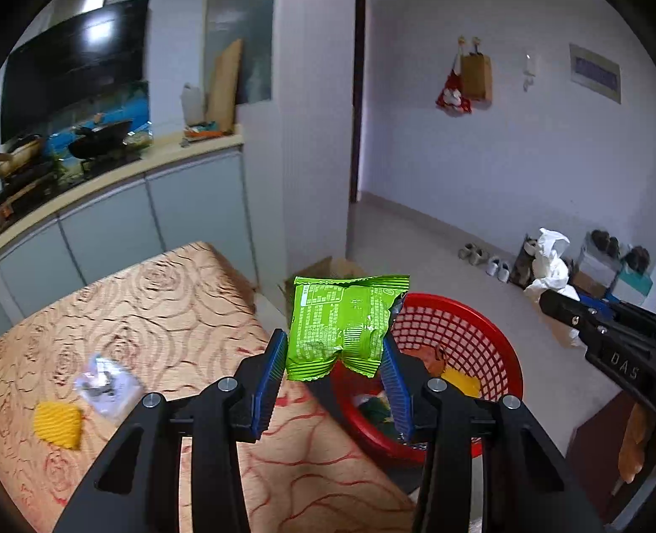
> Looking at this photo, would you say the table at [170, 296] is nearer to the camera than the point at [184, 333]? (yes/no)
No.
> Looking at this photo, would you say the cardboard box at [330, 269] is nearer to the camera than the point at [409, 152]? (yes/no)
Yes.
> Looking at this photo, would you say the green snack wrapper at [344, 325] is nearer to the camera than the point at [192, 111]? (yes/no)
Yes.
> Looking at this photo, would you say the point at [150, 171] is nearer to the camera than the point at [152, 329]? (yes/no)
No.
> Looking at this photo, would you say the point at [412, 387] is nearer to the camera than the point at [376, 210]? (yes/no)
Yes.
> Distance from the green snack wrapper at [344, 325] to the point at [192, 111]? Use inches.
56 inches.
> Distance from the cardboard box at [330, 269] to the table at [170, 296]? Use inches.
34 inches.
